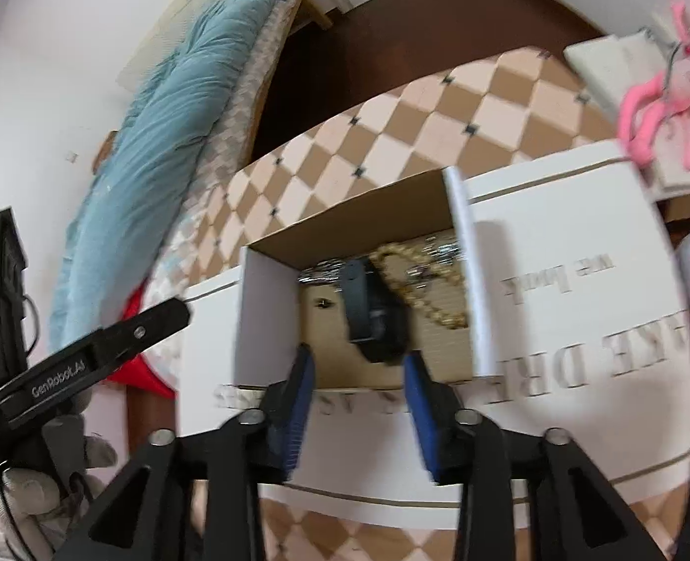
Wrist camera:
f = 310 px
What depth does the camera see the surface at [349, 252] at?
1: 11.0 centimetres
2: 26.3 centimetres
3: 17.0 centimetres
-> 2
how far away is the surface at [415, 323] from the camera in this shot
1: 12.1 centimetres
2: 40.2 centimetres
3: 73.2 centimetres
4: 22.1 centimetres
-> 4
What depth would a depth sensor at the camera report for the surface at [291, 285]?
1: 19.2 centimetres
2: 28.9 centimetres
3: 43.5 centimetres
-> 2
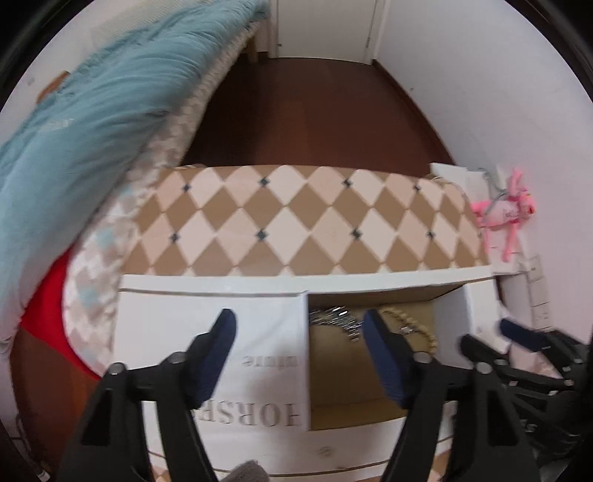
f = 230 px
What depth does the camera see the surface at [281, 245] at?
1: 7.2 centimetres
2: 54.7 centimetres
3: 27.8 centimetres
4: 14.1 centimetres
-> 3
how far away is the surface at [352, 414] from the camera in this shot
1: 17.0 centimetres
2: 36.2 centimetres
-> 1
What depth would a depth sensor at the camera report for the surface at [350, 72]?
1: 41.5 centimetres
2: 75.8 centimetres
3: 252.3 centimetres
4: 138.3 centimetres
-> 4
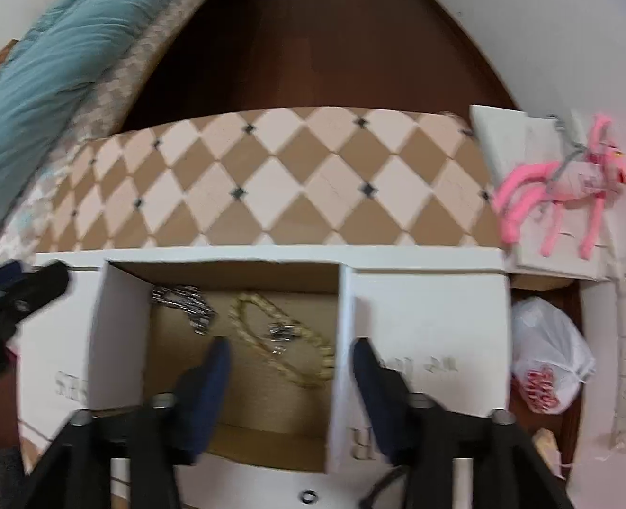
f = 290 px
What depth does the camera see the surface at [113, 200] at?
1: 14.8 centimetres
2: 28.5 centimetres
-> 2
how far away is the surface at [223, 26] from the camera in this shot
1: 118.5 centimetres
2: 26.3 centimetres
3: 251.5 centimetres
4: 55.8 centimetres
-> 1
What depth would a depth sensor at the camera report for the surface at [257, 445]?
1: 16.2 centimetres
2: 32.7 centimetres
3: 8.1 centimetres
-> 1
